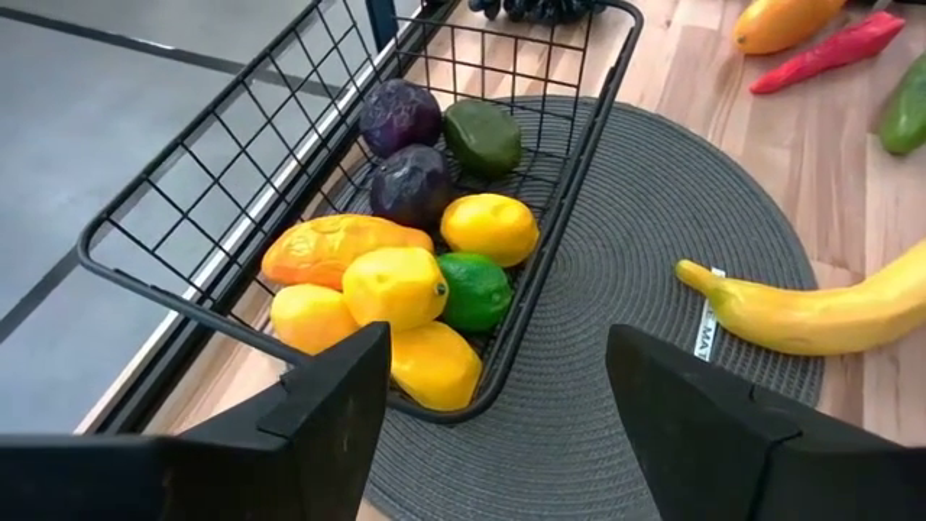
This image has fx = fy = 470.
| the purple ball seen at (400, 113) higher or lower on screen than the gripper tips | higher |
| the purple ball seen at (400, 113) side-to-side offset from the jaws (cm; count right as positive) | -6.2 |
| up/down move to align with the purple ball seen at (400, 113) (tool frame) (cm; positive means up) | 4.2 |
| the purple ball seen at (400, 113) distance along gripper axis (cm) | 28.0 |
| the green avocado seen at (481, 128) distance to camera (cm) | 37.6 |
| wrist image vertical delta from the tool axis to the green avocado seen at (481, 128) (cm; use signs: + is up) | 3.0 |
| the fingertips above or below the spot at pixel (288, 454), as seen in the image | above |
